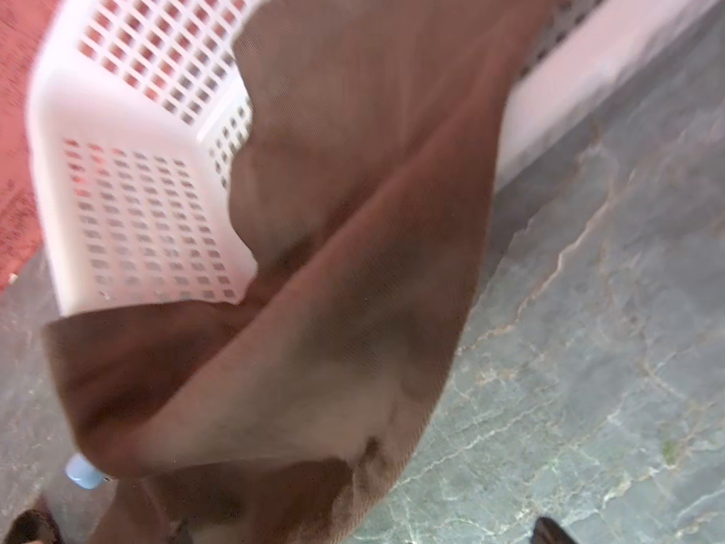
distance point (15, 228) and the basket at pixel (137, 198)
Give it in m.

0.340 m

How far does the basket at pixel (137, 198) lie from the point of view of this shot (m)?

0.279 m

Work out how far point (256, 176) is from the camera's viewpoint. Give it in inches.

10.2 in

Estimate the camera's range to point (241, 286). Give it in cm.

28.3 cm

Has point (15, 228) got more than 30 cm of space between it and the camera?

Yep

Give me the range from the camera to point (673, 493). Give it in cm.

15.7 cm

